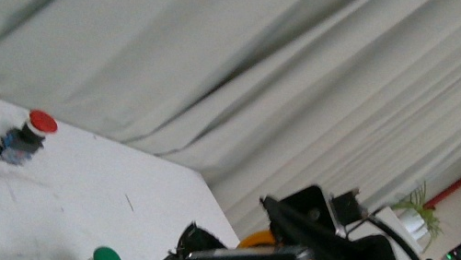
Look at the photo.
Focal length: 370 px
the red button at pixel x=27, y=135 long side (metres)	0.084
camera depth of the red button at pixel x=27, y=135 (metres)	0.467
